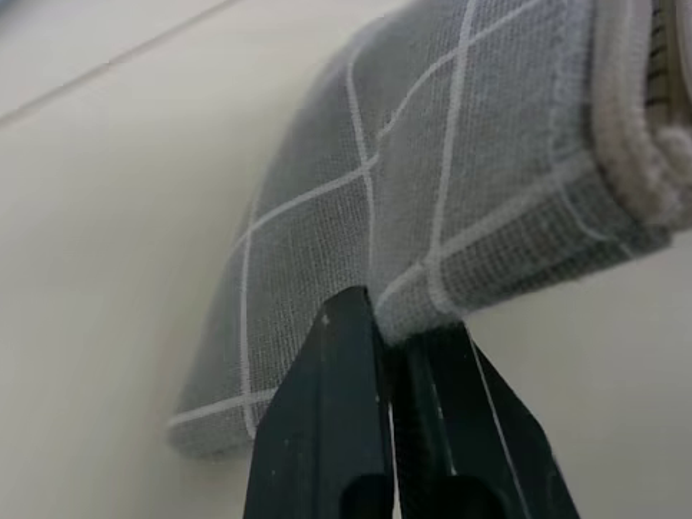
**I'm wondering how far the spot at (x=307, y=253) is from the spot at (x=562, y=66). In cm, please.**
6.3 cm

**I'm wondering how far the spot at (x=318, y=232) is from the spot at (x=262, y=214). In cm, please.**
2.4 cm

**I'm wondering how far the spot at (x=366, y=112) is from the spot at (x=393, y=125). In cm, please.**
2.0 cm

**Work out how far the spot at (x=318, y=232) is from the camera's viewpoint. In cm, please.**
11.5 cm

